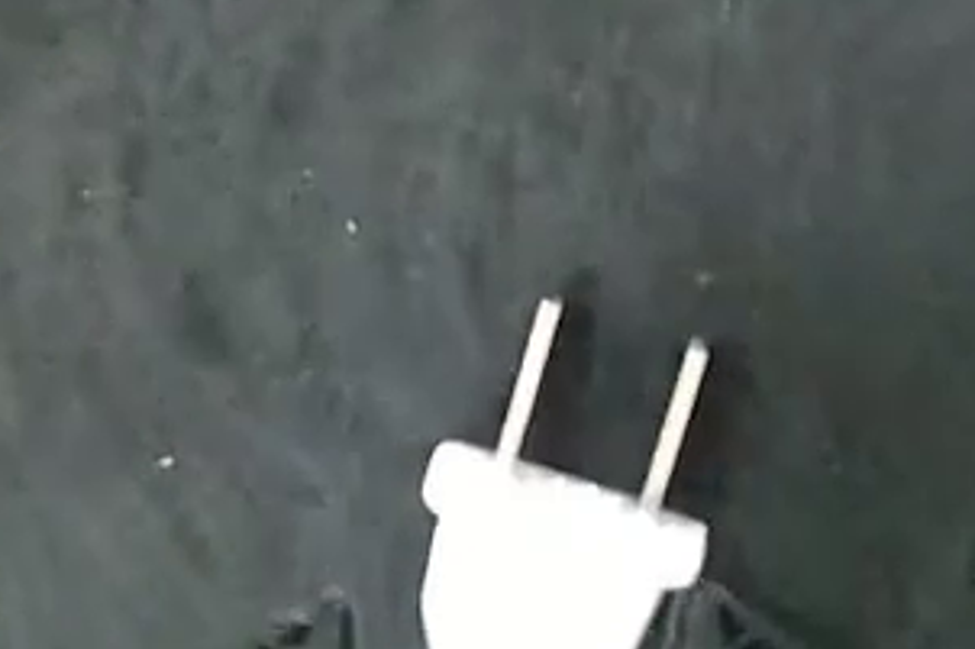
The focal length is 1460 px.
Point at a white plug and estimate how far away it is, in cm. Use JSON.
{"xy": [547, 579], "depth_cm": 12.5}
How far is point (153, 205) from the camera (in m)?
0.13
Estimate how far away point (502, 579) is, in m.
0.12
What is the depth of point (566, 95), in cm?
12.0
